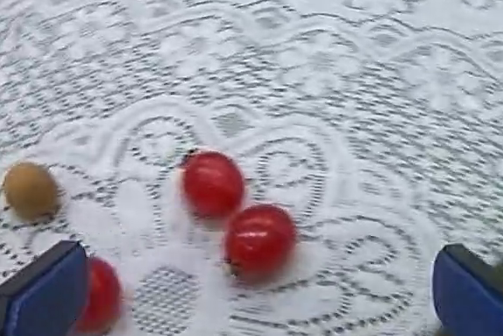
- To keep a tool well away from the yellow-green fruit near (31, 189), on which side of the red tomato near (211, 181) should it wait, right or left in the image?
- right
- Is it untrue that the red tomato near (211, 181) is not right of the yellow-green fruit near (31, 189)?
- yes
